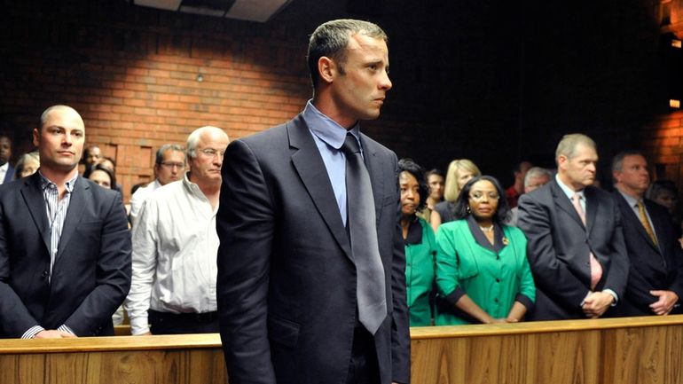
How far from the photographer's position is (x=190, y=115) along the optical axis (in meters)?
6.51

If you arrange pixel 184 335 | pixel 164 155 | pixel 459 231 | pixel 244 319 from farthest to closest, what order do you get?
pixel 164 155
pixel 459 231
pixel 184 335
pixel 244 319

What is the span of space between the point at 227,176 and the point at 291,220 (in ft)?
0.56

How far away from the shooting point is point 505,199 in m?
3.29

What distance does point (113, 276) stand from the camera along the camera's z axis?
231 centimetres

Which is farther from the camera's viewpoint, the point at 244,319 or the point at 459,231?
the point at 459,231

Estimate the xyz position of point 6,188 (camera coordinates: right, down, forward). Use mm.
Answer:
(-1100, -12, 2252)

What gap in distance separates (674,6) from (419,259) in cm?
389

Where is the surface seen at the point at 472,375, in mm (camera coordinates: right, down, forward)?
(422, 592, 2209)

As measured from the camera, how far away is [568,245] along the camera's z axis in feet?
10.5

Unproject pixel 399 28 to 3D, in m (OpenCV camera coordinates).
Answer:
(0.61, -1.71, 7.17)

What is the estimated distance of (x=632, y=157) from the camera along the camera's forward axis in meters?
3.72

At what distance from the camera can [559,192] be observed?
3301 mm

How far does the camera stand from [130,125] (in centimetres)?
636

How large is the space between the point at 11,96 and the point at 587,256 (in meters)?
5.05

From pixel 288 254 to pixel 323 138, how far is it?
0.90ft

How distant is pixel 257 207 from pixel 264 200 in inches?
0.8

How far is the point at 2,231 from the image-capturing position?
2.19 metres

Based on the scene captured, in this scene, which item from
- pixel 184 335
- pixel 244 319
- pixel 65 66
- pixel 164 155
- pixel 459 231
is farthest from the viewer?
pixel 65 66

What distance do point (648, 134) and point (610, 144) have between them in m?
0.46

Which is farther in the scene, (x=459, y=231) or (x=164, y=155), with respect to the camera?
(x=164, y=155)

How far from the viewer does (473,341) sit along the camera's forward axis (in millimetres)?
2209

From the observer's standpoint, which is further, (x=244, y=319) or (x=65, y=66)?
(x=65, y=66)
